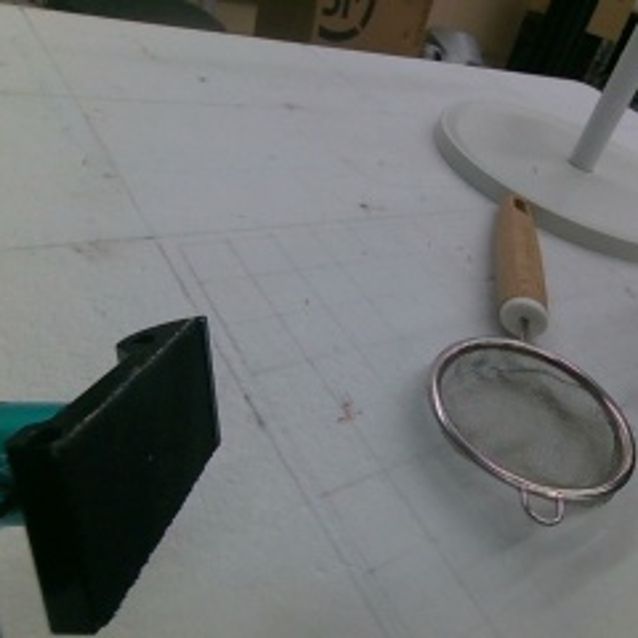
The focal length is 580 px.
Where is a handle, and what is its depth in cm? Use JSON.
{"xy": [522, 291], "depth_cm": 22.8}
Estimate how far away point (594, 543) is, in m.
0.165
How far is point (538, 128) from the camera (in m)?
0.455
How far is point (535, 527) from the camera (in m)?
0.163
